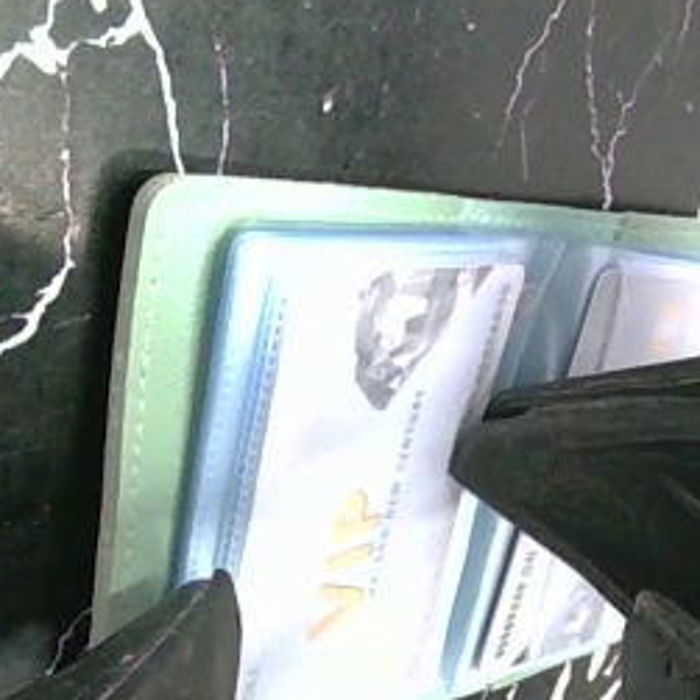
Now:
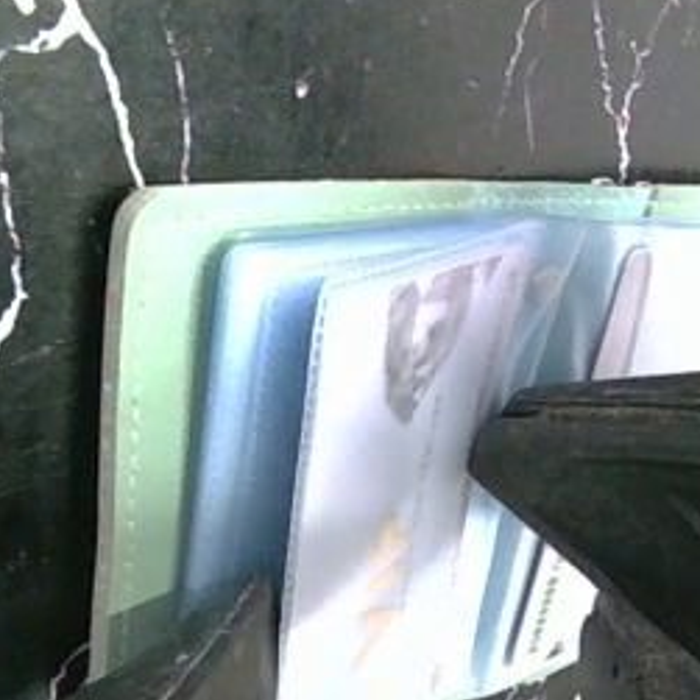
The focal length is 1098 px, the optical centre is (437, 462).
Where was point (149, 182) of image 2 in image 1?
[187, 172]
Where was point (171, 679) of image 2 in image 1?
on the gripper
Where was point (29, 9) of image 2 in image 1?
[101, 8]
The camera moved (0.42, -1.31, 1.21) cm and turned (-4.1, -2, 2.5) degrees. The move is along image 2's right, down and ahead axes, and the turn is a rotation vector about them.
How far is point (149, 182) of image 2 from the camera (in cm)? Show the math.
In image 1: (187, 172)
Lens distortion: small
Without the rotation = (187, 172) rotated by (4.1, 2, -2.5) degrees = (208, 99)
Shift in y = 99 − 182 = -83 px
Pixels from centre = 99 − 462 = -363 px
Depth = (focal length × move down − pixels from centre × move ahead) ÷ shift = (1098 × (-1.31) − (-363) × 1.21) ÷ (-83) = (-1438.38 − (-439.23)) ÷ (-83) = -999.15 ÷ (-83) = 12.0 cm
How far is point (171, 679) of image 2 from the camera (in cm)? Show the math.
In image 1: it moves with the camera, so can't triangulate
Depth ≈ 10.4 cm
